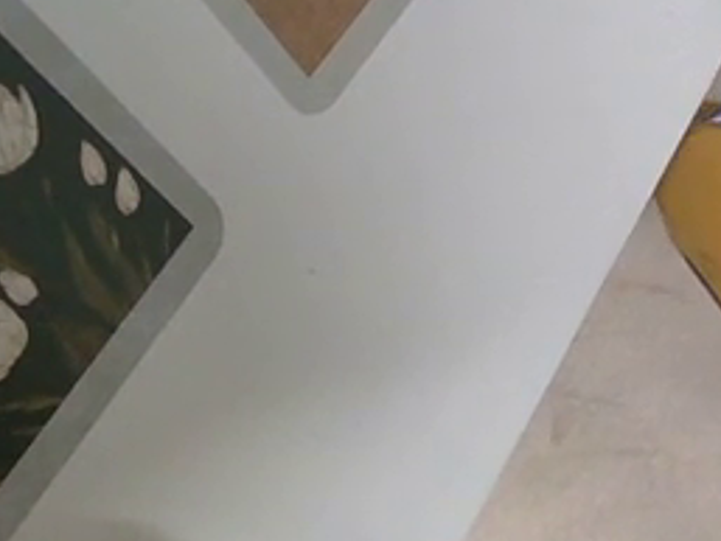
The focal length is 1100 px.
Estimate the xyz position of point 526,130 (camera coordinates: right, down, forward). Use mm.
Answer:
(18, -15, 118)

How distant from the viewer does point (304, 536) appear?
104 millimetres

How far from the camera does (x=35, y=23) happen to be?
0.081 meters

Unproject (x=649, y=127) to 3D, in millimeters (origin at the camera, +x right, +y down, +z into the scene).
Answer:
(37, -18, 135)

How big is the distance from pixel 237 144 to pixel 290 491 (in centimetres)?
3.2

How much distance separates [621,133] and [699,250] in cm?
5.5

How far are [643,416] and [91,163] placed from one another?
233 mm

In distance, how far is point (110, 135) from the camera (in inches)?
3.38

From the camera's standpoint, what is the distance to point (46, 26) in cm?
8.1

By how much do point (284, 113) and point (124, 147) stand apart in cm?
1.6

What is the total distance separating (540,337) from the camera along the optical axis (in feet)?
0.406

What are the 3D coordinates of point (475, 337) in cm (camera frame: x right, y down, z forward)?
(1.2, 0.7, 11.7)

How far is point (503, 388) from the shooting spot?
121mm

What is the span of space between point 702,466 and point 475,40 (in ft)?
0.778

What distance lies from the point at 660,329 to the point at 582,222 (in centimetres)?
17.6

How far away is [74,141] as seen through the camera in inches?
3.30

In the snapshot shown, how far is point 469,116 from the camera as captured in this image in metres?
0.112

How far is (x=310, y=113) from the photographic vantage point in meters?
0.098
